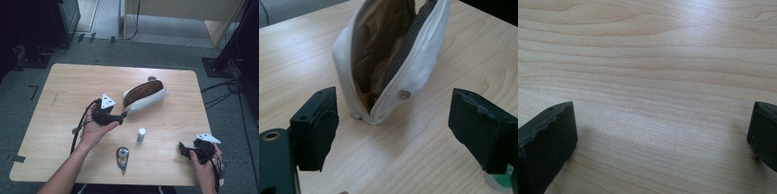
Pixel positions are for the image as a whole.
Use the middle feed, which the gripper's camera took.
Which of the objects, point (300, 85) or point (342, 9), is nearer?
point (300, 85)

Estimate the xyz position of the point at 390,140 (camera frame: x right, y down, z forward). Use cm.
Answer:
(0.2, 5.1, 20.8)

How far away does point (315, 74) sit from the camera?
0.261 m

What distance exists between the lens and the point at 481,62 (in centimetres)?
30.9

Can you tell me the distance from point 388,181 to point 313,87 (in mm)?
160

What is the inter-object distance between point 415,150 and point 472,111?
12.8cm

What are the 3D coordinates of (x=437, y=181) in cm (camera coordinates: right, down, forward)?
(5.1, 8.8, 18.5)

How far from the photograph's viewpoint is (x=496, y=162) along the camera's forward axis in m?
0.077

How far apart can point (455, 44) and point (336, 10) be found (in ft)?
0.862

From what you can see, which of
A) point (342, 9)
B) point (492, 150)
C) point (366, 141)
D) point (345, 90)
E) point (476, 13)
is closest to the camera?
point (492, 150)

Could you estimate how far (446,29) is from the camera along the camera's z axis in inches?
14.35

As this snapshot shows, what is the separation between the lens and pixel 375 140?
20.6 cm

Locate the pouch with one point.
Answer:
(395, 56)

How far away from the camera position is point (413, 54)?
0.476 feet

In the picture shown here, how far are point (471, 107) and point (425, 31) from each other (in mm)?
90

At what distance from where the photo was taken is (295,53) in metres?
0.287

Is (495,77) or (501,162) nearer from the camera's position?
(501,162)

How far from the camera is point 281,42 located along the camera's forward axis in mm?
301
